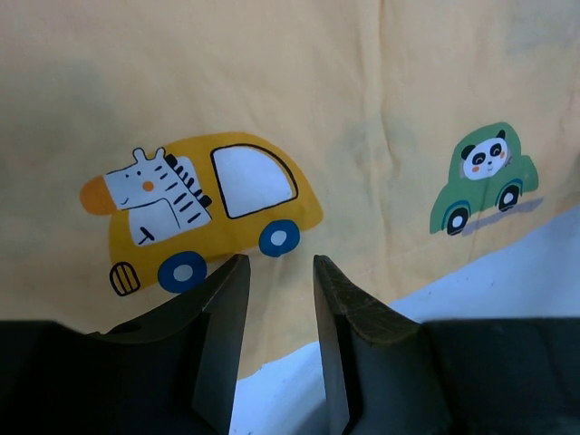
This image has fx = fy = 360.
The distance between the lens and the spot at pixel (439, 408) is 0.03 m.
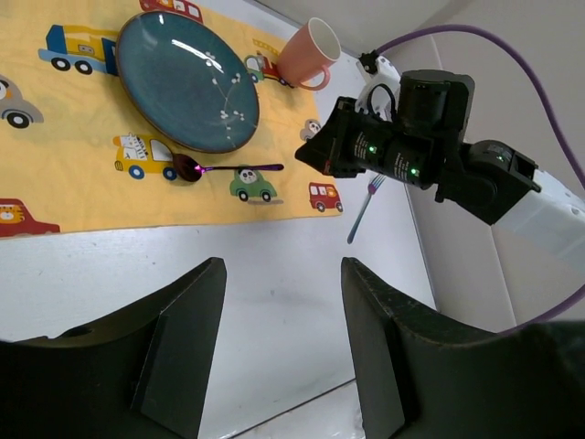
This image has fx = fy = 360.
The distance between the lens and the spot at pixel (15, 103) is 0.36 m.
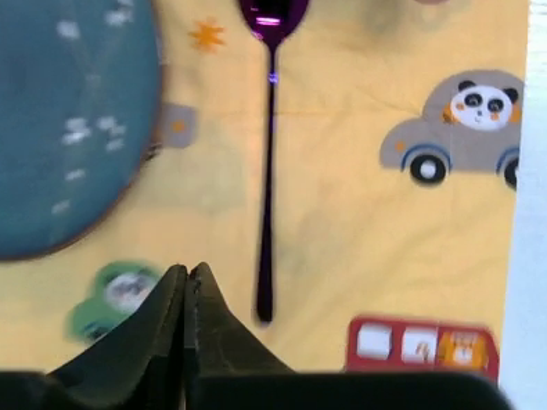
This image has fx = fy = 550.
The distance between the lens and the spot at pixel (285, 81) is 0.31 m.
